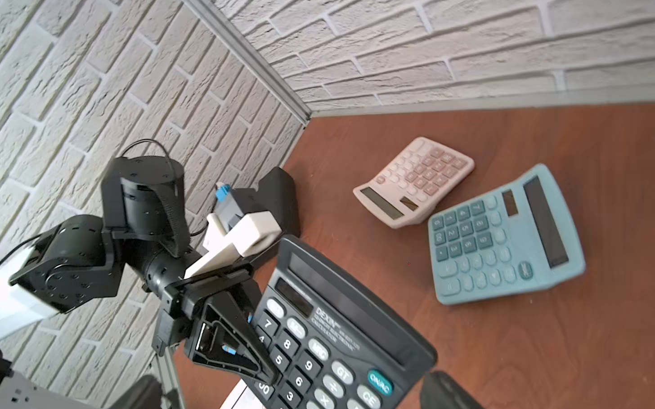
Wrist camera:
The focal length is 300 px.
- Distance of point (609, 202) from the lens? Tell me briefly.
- It's about 13.3 inches away.
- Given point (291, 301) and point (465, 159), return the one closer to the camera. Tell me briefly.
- Pretty sure it's point (291, 301).
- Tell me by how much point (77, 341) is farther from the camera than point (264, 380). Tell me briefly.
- Estimated 16.4 inches.
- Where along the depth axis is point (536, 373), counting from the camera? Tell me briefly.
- I'd say 11.9 inches.
